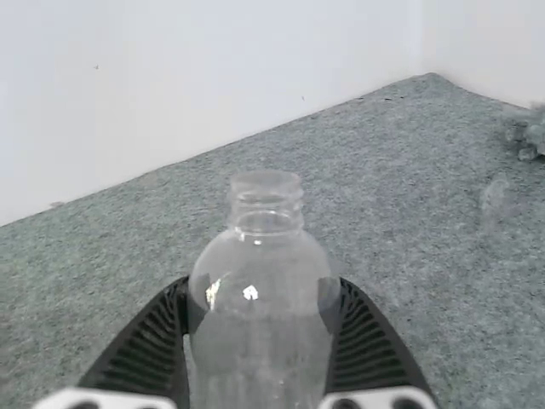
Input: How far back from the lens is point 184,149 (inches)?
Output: 18.0 in.
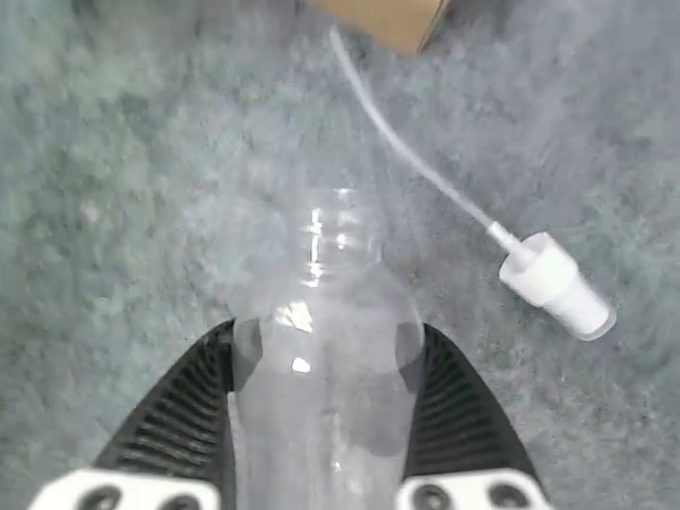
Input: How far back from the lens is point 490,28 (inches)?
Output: 7.3 in.
